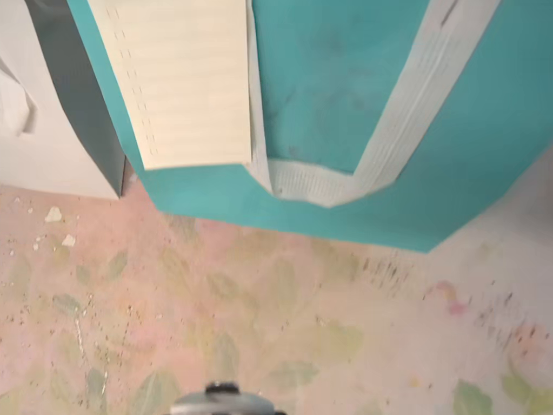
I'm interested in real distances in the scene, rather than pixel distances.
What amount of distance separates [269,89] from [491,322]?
0.814 ft

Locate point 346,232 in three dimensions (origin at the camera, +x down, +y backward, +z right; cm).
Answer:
(2.0, -32.3, 5.6)

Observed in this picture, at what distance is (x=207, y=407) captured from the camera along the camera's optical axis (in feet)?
0.232

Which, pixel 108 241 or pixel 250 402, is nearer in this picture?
pixel 250 402

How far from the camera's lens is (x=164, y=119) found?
8.38 inches

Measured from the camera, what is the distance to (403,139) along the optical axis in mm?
228

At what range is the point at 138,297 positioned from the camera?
1.113 ft

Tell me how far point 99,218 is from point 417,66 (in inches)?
12.33

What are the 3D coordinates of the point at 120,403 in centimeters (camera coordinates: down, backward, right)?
(17.4, -31.9, -14.8)

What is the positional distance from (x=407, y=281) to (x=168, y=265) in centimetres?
21.2

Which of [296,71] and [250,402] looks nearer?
[250,402]

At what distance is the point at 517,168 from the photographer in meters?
0.225

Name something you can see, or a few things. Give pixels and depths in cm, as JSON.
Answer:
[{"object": "stapler", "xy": [218, 405], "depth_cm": 7.1}]

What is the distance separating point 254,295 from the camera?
331 mm

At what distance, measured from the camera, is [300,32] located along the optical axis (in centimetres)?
17.6

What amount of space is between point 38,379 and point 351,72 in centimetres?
38.4

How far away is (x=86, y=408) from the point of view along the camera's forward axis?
32.0 cm

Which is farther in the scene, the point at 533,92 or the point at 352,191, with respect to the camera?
the point at 352,191
